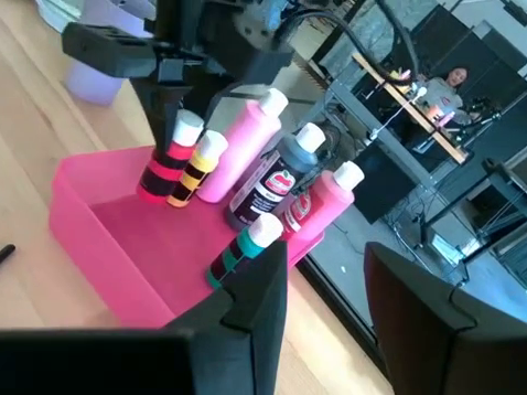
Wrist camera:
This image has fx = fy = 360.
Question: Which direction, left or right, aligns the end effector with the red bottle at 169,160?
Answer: left

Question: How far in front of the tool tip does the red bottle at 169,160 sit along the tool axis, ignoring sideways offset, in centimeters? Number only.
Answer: 22.7

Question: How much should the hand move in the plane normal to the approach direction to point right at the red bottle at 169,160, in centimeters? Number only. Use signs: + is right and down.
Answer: (-12.9, 3.0)

